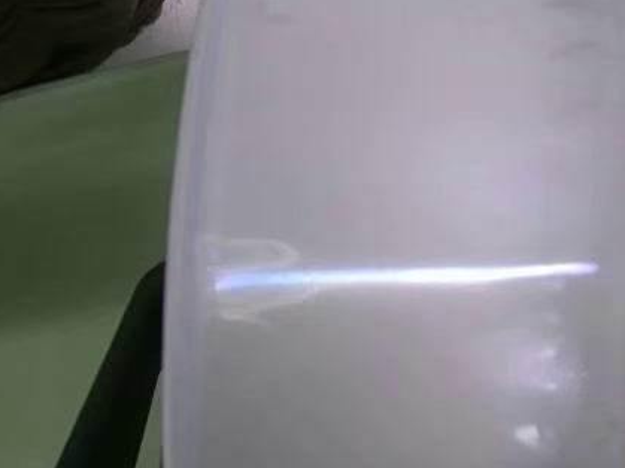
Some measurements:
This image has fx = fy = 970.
Question: Estimate the real-world distance between pixel <202, 142> and pixel <358, 453>. (in inches) No need to be exact.
Answer: 1 inch

Question: Work out how far pixel <202, 142> is from the camera's viewpoint. (in inches) No need to be exact.
Answer: 3 inches

Question: Estimate how far from the lens pixel <573, 452> is.
(A) 3 inches
(B) 2 inches
Answer: (A) 3 inches

Question: the depth at pixel <418, 465>?
(A) 3 inches
(B) 5 inches
Answer: (A) 3 inches

Question: Would pixel <261, 112> be more than 5 inches from the camera in this shot?
(A) No
(B) Yes
Answer: (A) No

Question: How far into the scene is pixel <26, 130>, counting from the camera?
(A) 13 inches
(B) 7 inches
Answer: (B) 7 inches

Question: Quick one: depth of pixel <404, 304>?
(A) 3 inches
(B) 2 inches
Answer: (A) 3 inches

